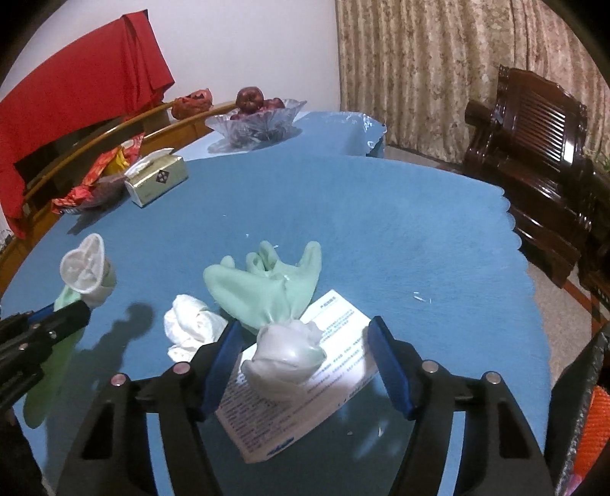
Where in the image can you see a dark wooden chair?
[534,153]

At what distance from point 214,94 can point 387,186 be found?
63.84 inches

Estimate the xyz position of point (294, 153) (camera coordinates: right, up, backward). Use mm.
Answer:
(-19, 199, -407)

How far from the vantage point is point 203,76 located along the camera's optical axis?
44.14 inches

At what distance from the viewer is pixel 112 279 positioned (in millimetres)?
118

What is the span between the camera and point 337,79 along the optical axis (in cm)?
185.3

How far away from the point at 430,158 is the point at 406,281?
1.999 metres

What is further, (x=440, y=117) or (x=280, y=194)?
(x=440, y=117)

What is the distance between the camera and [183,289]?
0.203 m

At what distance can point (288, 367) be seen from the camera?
8.8 cm

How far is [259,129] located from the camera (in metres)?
0.471

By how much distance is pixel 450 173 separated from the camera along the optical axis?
0.293 meters

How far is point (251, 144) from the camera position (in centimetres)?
51.6

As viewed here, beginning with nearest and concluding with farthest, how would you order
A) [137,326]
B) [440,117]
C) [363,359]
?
[363,359]
[137,326]
[440,117]

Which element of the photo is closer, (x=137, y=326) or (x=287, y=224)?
(x=137, y=326)

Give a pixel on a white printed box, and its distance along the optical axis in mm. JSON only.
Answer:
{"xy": [305, 385], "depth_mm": 103}

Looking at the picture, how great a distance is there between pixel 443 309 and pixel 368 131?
2.555 ft

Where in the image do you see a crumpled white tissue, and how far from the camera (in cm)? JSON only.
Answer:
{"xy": [191, 328], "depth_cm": 11.7}

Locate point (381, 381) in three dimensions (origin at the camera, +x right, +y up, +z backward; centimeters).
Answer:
(4.8, -7.7, -12.9)

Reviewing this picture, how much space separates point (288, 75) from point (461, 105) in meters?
1.442
